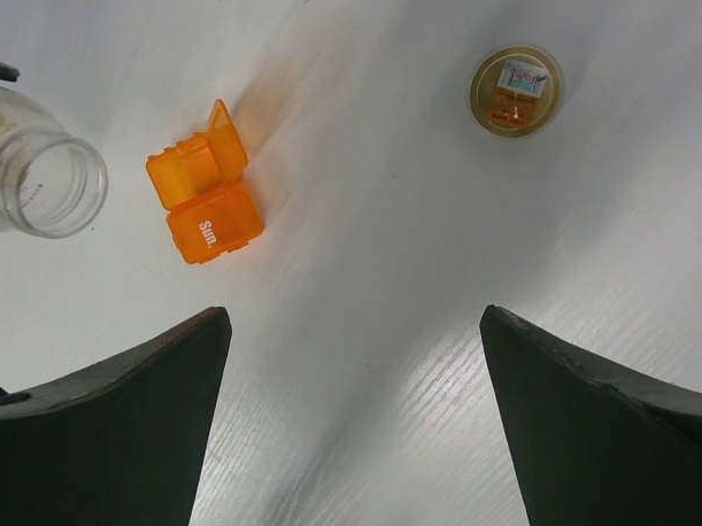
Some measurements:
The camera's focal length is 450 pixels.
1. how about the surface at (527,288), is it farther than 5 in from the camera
yes
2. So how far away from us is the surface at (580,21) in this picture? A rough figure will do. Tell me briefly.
The surface at (580,21) sits 7 in from the camera.
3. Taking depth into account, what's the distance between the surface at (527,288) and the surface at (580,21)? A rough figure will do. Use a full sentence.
Measured in 3D, the distance from the surface at (527,288) to the surface at (580,21) is 5 in.
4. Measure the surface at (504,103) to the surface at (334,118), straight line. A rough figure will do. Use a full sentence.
The segment joining the surface at (504,103) and the surface at (334,118) has a length of 3 in.
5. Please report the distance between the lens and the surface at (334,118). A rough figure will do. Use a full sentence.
In camera coordinates, the surface at (334,118) has a depth of 9 in.
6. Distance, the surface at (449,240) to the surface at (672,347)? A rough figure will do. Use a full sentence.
The vector from the surface at (449,240) to the surface at (672,347) has a length of 4 in.
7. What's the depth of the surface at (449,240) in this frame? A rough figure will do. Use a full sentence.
The distance between the lens and the surface at (449,240) is 9 in.
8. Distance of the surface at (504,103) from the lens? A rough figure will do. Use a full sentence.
The surface at (504,103) has a depth from the camera of 7 in.
